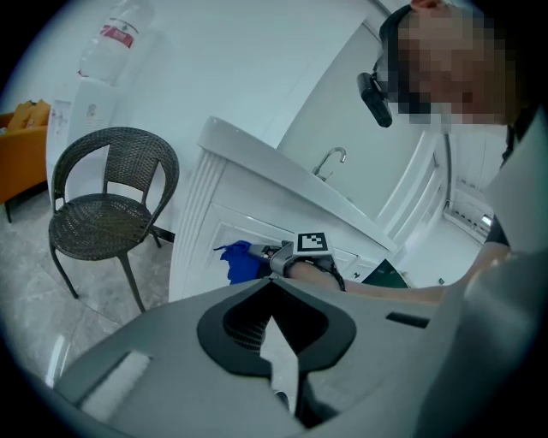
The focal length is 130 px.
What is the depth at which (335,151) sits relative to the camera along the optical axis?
2.109ft

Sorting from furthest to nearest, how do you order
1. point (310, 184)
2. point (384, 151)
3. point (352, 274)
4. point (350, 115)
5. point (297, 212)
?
1. point (384, 151)
2. point (350, 115)
3. point (352, 274)
4. point (297, 212)
5. point (310, 184)

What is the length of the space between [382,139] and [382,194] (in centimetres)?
61.4

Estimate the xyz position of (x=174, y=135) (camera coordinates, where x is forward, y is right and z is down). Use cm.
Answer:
(50.9, -52.5, -43.3)

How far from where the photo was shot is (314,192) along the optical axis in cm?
25.7

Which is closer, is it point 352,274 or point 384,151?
point 352,274

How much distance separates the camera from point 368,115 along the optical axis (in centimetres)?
78.3

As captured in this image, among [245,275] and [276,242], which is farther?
[276,242]

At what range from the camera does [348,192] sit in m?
1.099

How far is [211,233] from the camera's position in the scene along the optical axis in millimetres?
279

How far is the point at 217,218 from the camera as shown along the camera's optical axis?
26.3cm

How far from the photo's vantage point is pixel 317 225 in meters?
0.346

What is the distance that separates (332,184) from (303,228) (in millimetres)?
876

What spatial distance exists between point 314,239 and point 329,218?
0.142 m

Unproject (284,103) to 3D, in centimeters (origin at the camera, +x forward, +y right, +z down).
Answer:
(55.7, 5.6, -61.0)

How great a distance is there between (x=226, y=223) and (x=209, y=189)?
0.084 m

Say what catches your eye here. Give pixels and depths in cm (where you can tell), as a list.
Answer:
- cloth (241, 259): 28.7 cm
- dark wicker chair (112, 206)
- chrome faucet (324, 160): 70.4 cm

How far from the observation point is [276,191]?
0.265 meters
